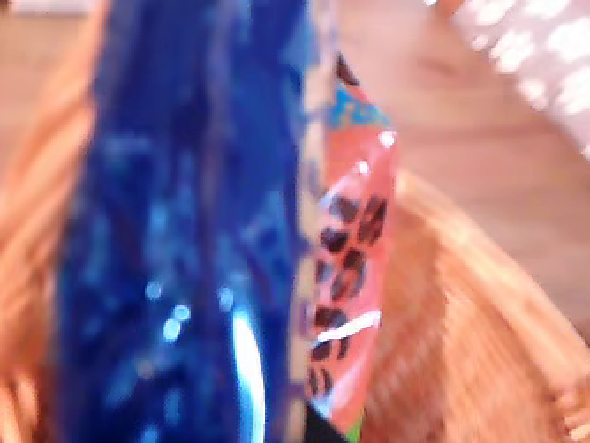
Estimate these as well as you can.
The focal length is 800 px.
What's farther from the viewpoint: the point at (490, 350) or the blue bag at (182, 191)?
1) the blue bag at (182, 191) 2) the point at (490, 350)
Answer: 2
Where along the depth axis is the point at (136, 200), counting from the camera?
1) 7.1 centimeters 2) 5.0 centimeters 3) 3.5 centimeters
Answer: 1
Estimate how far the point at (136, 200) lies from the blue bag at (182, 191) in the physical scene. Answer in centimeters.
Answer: 0.4 centimeters
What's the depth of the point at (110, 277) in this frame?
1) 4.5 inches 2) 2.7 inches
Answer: 2
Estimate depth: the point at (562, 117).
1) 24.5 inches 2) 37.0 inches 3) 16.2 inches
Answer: 1
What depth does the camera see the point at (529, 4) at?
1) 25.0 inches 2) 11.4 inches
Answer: 1
